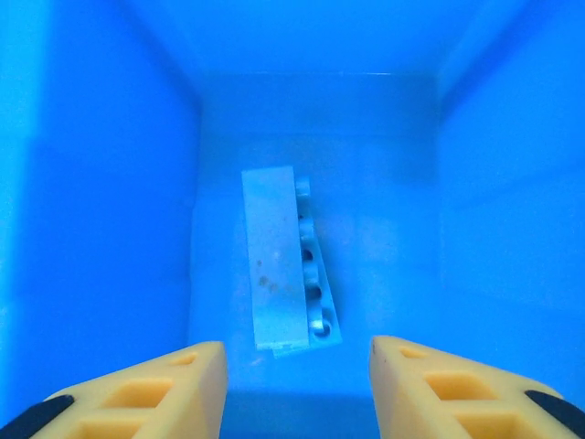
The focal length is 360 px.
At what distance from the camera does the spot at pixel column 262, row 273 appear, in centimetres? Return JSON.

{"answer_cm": 13.2}

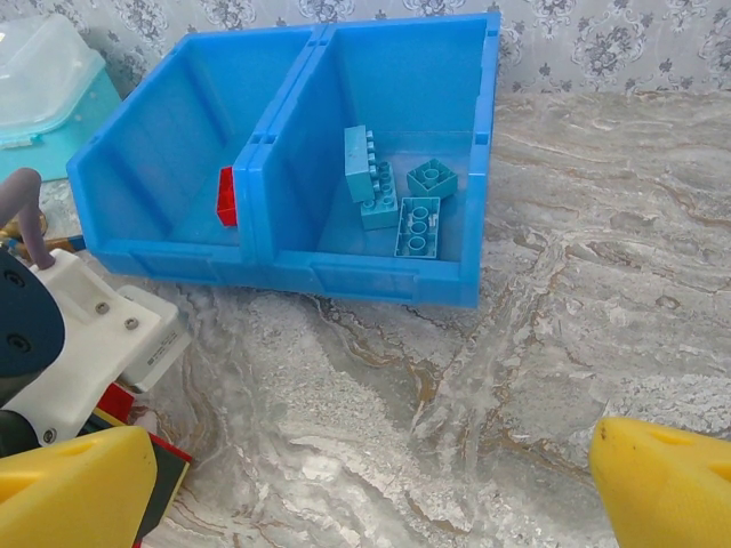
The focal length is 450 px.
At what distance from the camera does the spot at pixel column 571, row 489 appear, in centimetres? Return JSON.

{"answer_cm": 24.9}

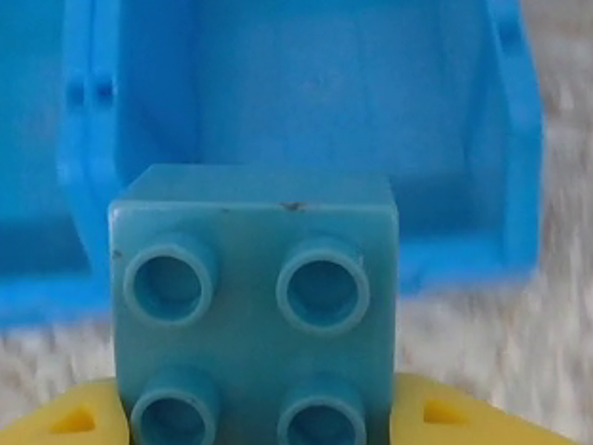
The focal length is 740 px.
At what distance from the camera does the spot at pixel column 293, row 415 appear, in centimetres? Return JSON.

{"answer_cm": 7.8}

